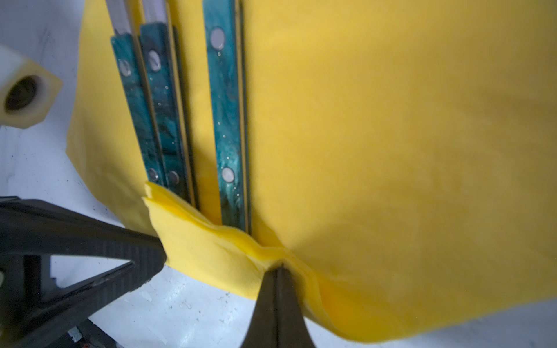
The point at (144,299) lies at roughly 0.177 m from the camera.
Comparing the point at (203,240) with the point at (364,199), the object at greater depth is the point at (203,240).
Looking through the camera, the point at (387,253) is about 0.068 m away.
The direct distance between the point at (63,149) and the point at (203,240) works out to 0.159 m.
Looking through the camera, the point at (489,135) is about 0.050 m away.
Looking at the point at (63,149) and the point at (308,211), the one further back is the point at (63,149).
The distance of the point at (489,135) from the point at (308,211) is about 0.055 m.
